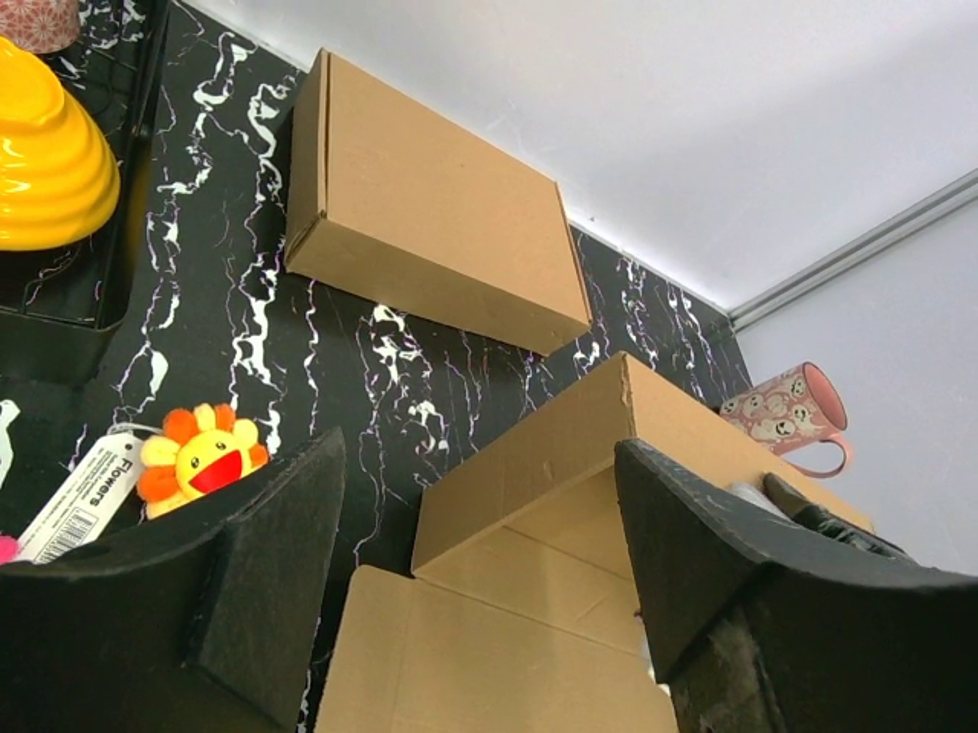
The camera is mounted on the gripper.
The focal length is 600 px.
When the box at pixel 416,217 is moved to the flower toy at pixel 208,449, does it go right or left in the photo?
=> left
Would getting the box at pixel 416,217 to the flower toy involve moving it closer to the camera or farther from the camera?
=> closer
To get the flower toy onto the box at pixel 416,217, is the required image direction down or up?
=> up
